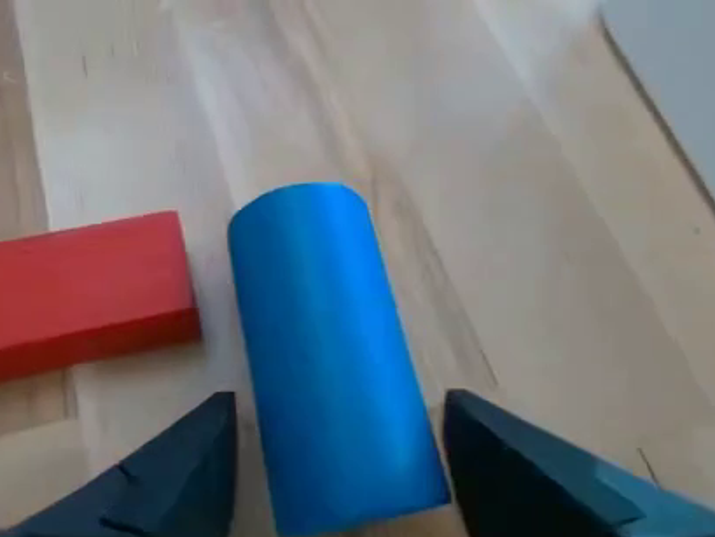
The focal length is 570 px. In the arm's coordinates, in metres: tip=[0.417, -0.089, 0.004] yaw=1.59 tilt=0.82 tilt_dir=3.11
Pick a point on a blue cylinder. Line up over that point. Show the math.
Blue cylinder: pixel (347, 439)
Going straight down, the gripper lands at: (349, 412)
Gap right in the picture ≈ -0.002 m
Gap up in the picture ≈ -0.009 m
Picture right, in the arm's axes = (cos(yaw), sin(yaw)) = (cos(1.59), sin(1.59)) = (-0.019, 1.000)
Picture up, in the arm's axes = (-sin(yaw), cos(yaw)) = (-1.000, -0.019)
Move = gap right × picture right + gap up × picture up = -0.002 × (-0.019, 1.000) + (-0.009) × (-1.000, -0.019) = (0.009, -0.002) m
New position = tip + move = (0.417, -0.089) + (0.009, -0.002) = (0.426, -0.091) m
Distance to move = √(0.009² + (-0.002)²) = 0.009 m
Lined up to begin with (within 0.02 m)? 0.009 < 0.02, so yes
